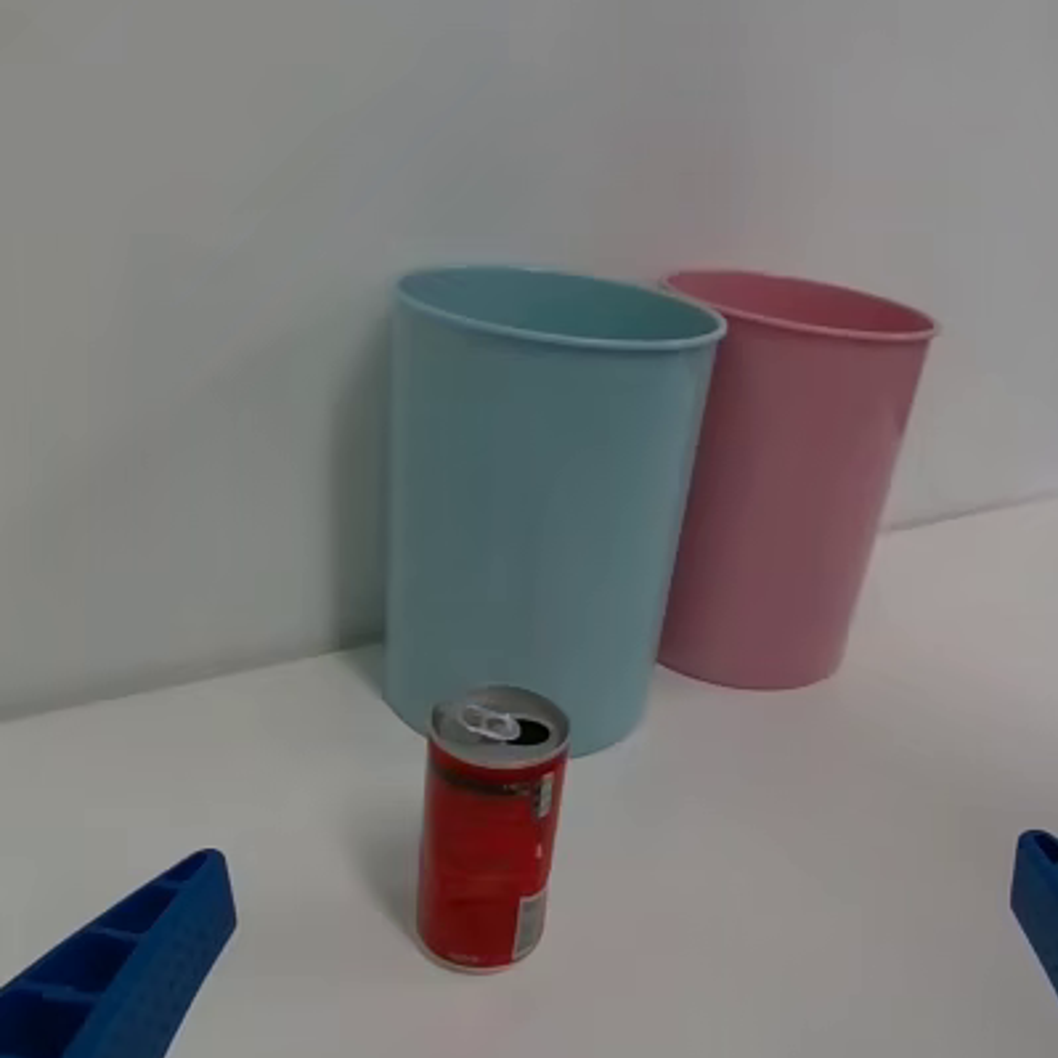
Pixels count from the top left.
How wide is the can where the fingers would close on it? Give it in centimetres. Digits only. 4.8
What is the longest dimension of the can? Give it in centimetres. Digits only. 11.0
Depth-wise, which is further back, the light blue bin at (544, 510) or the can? light blue bin
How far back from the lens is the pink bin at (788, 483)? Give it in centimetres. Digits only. 57.8
